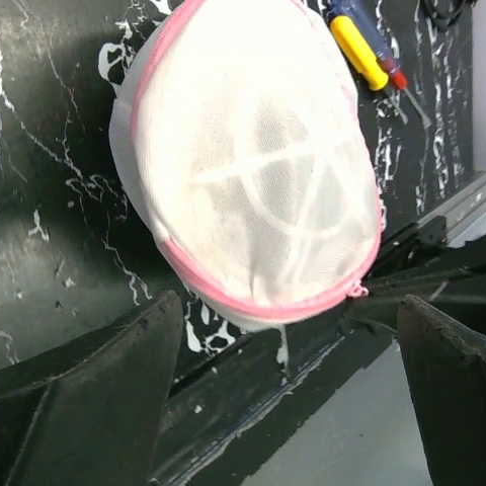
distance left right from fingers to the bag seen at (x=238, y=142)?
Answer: left: 21 mm
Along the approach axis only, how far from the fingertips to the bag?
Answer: ~65 mm
